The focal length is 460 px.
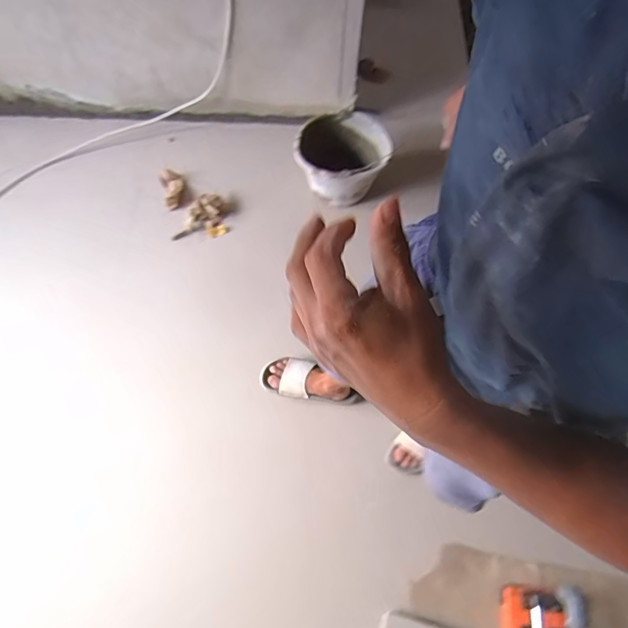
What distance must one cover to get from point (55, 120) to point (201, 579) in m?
1.617

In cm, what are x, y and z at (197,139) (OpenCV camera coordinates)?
(-42.4, -63.7, 167.1)

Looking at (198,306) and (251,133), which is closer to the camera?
(198,306)

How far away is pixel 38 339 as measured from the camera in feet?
4.487

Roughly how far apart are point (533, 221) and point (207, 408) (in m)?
1.437

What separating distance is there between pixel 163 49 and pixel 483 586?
1742 mm

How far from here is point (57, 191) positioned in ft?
5.111

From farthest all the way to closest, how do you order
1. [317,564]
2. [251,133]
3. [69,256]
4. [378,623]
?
1. [251,133]
2. [69,256]
3. [317,564]
4. [378,623]

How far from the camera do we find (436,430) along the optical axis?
0.842 ft

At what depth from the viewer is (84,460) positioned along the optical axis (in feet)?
4.502

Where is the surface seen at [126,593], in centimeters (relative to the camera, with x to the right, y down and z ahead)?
(-49.9, 74.3, 121.5)

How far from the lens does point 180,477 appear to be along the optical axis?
1442 millimetres

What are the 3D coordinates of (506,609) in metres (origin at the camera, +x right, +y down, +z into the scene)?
(0.461, 0.706, 1.095)

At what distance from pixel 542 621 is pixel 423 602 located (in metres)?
0.261

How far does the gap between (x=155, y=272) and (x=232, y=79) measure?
0.665 metres

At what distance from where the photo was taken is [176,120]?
5.298 feet

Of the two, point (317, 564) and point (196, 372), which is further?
point (196, 372)

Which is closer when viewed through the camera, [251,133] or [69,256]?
[69,256]

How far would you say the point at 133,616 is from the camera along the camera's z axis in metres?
1.178

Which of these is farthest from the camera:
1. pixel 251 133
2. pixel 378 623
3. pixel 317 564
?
pixel 251 133

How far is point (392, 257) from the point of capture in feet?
0.852

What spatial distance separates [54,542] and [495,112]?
1513 millimetres

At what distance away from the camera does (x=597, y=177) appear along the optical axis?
0.199 meters
